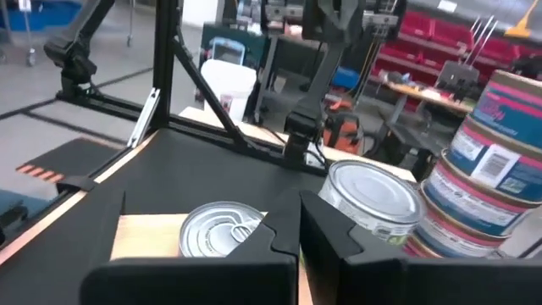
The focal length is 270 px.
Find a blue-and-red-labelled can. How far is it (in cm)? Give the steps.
Position in the image: (500, 163)
Endpoints: (489, 187), (510, 142)
Apparent span = sqrt((510 - 489)**2 + (187 - 142)**2) = 50 px
Physical span ~ 3.9 cm
Depth = focal length * physical span / apparent span = 270 * 3.9 / 50 = 21.1 cm
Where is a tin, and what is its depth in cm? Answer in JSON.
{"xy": [477, 206], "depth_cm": 22.9}
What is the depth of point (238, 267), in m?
0.034
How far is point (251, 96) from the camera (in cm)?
289.9
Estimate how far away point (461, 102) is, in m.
2.980
